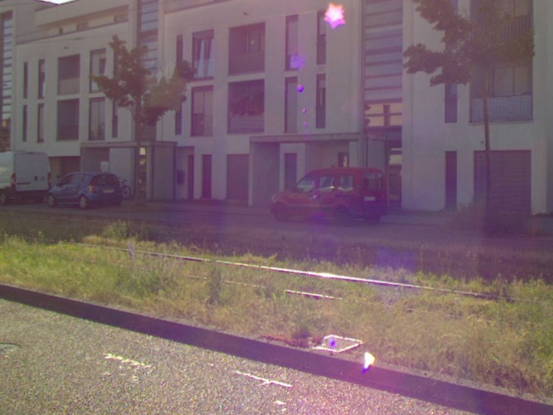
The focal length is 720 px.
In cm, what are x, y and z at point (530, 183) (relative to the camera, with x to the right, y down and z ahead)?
(915, -83, 2554)

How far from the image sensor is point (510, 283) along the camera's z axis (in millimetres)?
9669

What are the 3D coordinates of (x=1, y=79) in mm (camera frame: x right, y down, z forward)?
(-19408, -8872, 51290)

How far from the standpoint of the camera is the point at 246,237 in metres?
17.2

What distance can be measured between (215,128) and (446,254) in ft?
78.1

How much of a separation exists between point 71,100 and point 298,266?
119 feet

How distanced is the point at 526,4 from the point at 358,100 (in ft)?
25.2

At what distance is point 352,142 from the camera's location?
1072 inches

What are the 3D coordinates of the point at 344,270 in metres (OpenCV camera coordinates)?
(1.07, 0.94, 11.23)

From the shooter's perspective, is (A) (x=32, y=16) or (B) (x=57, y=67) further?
(A) (x=32, y=16)

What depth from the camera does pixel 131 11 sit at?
40.5 metres

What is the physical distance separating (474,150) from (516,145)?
5.54 ft

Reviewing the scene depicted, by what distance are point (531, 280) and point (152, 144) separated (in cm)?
2678

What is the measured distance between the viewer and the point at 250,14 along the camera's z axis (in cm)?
3446

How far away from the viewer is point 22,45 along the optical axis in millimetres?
49490

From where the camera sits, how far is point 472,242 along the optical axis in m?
16.7

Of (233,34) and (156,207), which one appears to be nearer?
(156,207)

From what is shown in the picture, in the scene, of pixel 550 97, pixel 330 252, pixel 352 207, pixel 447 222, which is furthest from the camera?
pixel 550 97

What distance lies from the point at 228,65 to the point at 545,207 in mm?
17246

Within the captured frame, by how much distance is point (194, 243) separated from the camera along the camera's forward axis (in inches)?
594

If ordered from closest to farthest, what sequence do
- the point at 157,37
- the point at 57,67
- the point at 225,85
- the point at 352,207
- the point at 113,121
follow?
1. the point at 352,207
2. the point at 225,85
3. the point at 157,37
4. the point at 113,121
5. the point at 57,67

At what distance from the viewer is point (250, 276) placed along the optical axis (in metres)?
10.5
